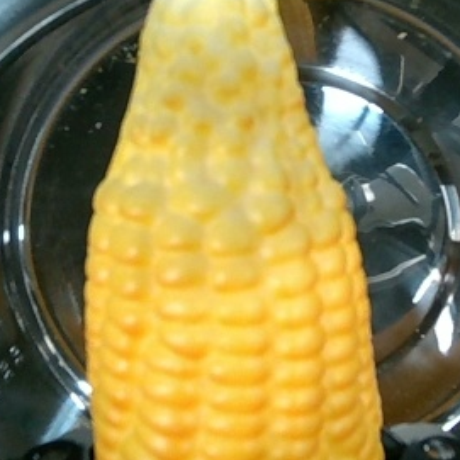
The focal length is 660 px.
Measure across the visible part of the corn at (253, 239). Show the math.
Real size ≈ 4.1 cm
Edges: (89, 251), (353, 232)
Apparent size = √((353 − 89)² + (251 − 232)²) = 265 px
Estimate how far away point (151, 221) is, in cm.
9.3
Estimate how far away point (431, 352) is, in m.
0.251
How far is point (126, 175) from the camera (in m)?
0.096
